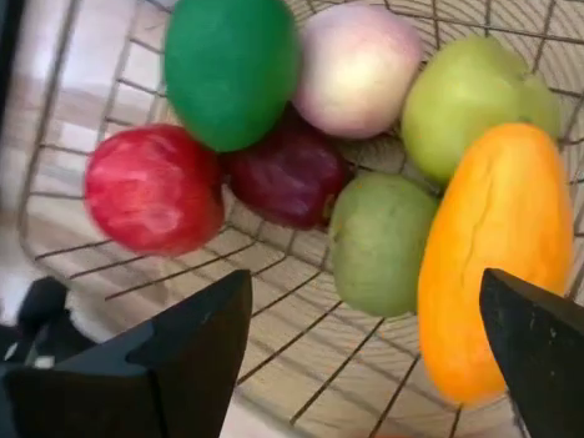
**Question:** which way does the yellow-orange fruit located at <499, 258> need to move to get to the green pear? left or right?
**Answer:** Left.

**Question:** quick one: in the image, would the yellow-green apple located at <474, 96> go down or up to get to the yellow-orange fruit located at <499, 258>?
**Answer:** Down.

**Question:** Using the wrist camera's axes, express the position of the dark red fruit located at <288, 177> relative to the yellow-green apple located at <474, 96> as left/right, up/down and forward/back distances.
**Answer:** 87 mm left; 32 mm down; 47 mm forward.

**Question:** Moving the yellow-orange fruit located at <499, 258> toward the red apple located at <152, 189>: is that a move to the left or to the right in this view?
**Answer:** Left.

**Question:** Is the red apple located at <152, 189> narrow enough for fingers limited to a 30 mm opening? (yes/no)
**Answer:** No.

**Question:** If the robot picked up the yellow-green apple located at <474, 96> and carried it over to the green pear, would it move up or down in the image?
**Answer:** Down.

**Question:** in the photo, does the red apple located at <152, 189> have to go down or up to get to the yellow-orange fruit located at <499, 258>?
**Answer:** Down.

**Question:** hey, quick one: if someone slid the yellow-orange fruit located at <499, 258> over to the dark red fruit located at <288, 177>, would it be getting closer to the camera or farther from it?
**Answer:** Farther.

